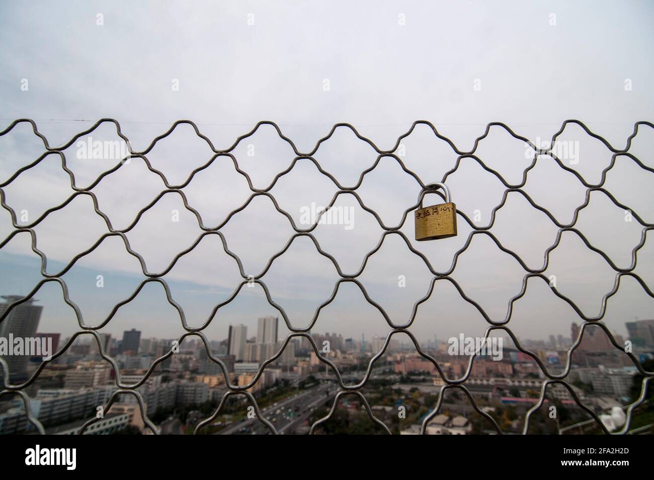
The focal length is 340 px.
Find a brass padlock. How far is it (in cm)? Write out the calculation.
Location: (435, 218)
Edge pixels: (428, 239), (446, 187)
Apparent span = sqrt((446 - 428)^2 + (239 - 187)^2) = 55 px
True span ≈ 5.8 cm
Distance from the camera = focal length * true span / apparent span = 340 * 5.8 / 55 = 35.9 cm
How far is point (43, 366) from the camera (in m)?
0.349
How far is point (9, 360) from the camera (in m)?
0.352
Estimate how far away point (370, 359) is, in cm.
35.6
